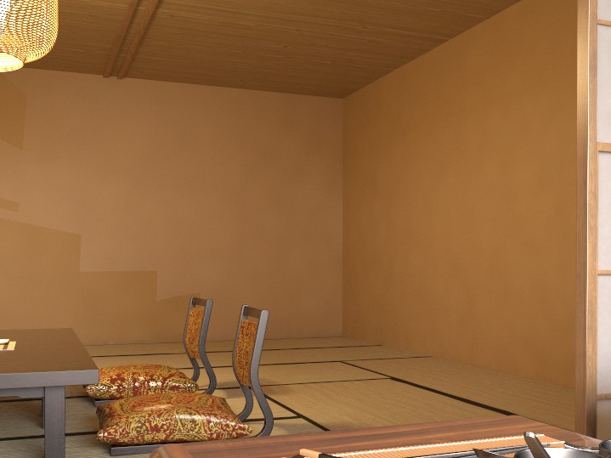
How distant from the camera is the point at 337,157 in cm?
795

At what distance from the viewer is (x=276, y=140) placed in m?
7.73

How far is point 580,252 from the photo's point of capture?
174 centimetres

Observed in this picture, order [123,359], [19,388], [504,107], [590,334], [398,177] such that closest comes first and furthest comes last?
[590,334], [19,388], [504,107], [123,359], [398,177]

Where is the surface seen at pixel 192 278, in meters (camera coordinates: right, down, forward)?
(-1.10, 0.48, 7.38)

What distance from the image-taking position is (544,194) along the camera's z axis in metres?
4.73

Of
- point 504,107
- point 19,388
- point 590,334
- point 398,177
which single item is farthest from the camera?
point 398,177

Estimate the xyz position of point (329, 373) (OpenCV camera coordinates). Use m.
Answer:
(0.16, 0.98, 5.08)

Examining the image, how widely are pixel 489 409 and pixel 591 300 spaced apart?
217cm

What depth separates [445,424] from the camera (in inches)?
39.0

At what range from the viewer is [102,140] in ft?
23.5

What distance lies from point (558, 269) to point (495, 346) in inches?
34.6

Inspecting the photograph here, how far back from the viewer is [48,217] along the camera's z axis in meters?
6.98

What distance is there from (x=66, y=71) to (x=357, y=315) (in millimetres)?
3554

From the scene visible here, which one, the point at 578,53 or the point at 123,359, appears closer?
the point at 578,53

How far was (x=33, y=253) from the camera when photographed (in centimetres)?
692

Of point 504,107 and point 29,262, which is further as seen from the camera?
point 29,262

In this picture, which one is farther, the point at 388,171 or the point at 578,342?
the point at 388,171

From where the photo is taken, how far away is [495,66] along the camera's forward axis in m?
5.31

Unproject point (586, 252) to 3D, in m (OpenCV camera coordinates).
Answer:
(0.65, 0.05, 1.72)

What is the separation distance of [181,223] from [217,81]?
140cm

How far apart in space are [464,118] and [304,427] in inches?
124

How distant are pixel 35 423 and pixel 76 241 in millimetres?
3765
